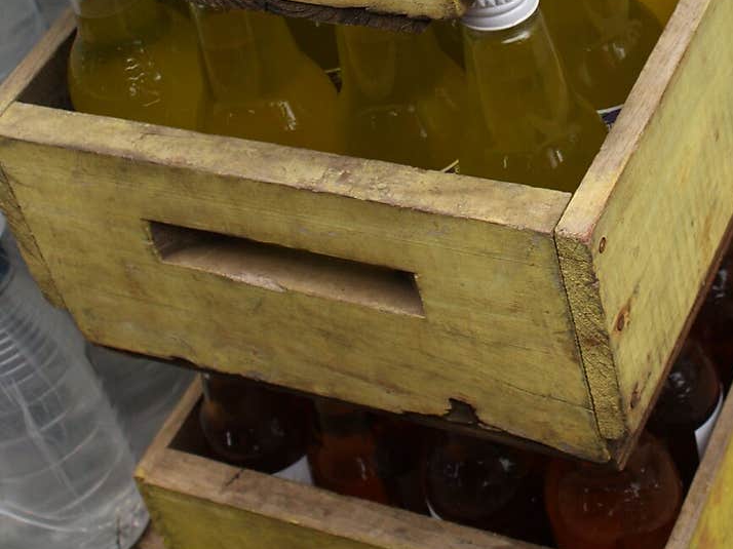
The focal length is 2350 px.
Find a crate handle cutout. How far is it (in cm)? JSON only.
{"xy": [287, 269], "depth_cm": 85.6}
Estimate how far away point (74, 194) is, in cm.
87.5
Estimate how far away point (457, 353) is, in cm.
82.7
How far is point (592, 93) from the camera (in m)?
0.88
